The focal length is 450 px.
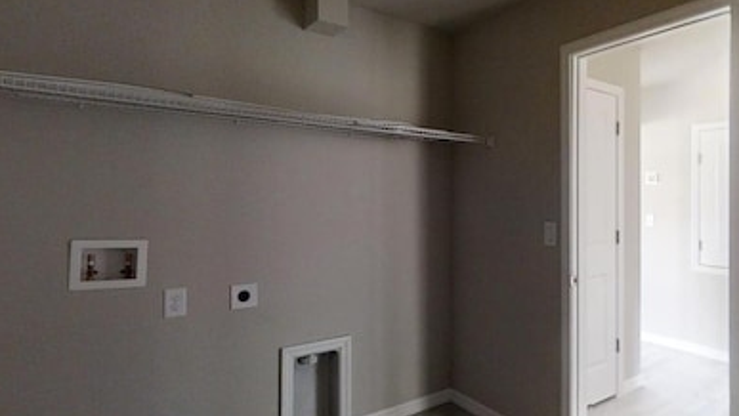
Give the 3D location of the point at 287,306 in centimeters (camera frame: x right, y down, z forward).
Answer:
(-38, 49, 242)

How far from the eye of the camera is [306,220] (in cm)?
246

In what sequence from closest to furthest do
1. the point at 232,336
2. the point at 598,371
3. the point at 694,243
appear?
the point at 232,336
the point at 598,371
the point at 694,243

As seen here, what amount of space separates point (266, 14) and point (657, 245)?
3778 millimetres

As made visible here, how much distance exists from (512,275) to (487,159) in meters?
0.70

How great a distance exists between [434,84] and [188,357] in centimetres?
200

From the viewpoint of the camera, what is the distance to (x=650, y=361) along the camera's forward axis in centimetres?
342

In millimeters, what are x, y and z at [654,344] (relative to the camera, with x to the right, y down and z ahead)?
(2668, 1280, 3801)

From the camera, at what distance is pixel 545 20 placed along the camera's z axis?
2.21 metres

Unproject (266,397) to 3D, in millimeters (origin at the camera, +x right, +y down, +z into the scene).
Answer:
(-469, 931, 2379)

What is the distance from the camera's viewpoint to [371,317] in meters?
2.66

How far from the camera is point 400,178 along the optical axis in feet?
8.94

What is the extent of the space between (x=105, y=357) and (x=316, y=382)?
1.02m

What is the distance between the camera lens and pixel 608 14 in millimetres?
1880

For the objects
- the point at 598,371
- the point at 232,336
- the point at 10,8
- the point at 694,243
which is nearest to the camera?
the point at 10,8

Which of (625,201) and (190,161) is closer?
(190,161)

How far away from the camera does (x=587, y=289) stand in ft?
8.87

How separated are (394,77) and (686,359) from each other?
132 inches

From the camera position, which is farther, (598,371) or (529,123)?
(598,371)

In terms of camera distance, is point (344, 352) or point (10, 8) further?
point (344, 352)

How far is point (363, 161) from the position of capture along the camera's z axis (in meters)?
2.60

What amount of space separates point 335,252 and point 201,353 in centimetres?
76

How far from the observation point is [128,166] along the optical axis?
207 centimetres
